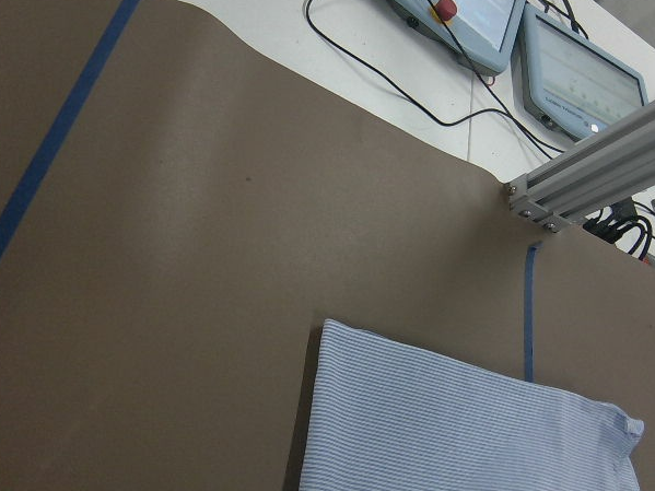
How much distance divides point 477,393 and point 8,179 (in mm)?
348

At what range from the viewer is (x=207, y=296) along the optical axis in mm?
321

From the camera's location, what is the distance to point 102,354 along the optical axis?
28.1 centimetres

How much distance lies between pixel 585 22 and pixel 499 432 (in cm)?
89.9

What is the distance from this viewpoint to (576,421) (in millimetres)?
422

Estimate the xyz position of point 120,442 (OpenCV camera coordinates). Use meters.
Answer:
(-0.110, 0.105, 0.270)

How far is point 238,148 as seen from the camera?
37.2 centimetres

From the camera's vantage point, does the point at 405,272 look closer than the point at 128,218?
No

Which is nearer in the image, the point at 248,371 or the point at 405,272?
the point at 248,371

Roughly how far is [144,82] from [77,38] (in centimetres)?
5.0

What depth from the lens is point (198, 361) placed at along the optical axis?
0.30m

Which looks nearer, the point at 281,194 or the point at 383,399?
the point at 383,399

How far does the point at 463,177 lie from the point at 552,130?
386mm

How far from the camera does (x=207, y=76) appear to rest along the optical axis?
0.38 m

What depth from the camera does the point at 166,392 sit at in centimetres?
29.0

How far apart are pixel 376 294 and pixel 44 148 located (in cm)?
24.1

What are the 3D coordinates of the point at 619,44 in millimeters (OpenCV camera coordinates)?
(588, -406, 1016)

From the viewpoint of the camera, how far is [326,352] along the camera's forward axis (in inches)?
13.59

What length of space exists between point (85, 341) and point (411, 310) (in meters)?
0.23

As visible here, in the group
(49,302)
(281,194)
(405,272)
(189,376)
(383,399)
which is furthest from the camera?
(405,272)

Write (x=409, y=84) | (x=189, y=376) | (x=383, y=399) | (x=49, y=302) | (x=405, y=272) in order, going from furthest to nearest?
(x=409, y=84) → (x=405, y=272) → (x=383, y=399) → (x=189, y=376) → (x=49, y=302)

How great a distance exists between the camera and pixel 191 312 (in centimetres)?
31.3

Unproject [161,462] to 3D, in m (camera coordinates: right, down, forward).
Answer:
(-0.090, 0.118, 0.276)
